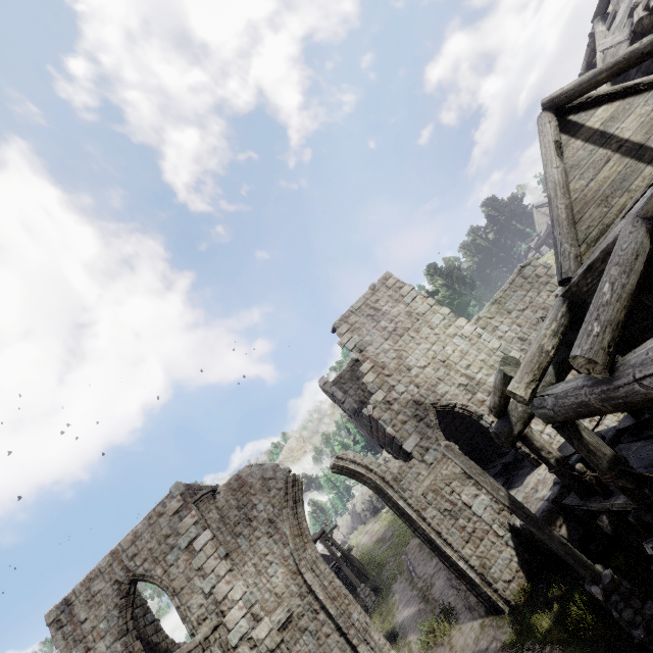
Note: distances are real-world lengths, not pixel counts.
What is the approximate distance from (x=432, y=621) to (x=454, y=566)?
14.3 feet

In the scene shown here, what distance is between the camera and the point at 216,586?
433 inches

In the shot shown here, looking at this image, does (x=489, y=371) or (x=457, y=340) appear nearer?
(x=489, y=371)

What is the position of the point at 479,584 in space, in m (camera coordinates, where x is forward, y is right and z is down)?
(10.17, 4.75, 8.03)

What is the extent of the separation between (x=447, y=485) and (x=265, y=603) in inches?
286

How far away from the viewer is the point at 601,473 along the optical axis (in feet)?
18.1

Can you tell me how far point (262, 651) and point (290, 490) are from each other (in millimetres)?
4483

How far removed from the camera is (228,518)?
485 inches

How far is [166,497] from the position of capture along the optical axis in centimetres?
1264

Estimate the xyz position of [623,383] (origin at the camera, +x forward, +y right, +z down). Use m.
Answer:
(3.69, 3.36, 0.64)

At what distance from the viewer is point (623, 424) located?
8273 millimetres

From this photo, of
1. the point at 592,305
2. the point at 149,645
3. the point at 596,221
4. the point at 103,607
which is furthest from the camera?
the point at 149,645

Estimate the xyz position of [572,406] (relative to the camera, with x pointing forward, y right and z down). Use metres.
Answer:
(4.76, 3.59, 1.17)

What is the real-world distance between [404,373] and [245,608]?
983 centimetres

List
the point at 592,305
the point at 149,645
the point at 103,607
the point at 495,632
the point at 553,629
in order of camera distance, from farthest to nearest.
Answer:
1. the point at 149,645
2. the point at 103,607
3. the point at 495,632
4. the point at 553,629
5. the point at 592,305

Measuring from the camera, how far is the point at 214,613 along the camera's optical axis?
35.1ft

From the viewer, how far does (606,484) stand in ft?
23.5

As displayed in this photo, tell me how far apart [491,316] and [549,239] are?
128 ft

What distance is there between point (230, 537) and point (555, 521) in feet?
34.3

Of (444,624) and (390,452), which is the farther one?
(390,452)

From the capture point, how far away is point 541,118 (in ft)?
28.3

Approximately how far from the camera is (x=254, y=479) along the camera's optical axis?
12.8 m

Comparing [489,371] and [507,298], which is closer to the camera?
[489,371]
